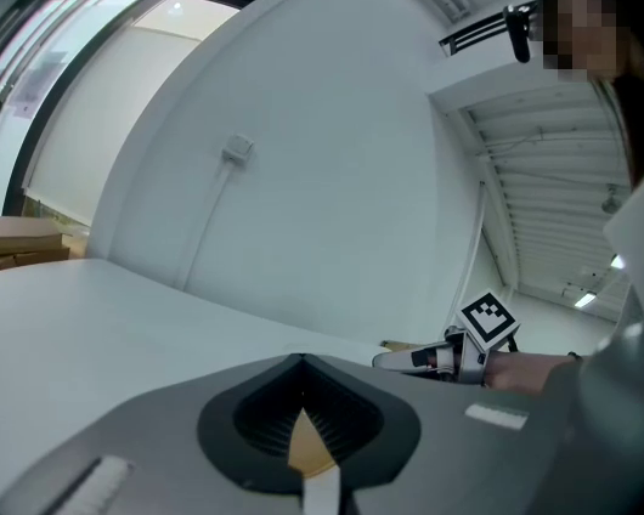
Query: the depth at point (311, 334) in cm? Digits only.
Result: 62.8
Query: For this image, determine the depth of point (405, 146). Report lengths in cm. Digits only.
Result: 93.5
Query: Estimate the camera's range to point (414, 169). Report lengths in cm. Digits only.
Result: 98.9
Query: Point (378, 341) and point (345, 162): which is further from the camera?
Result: point (378, 341)
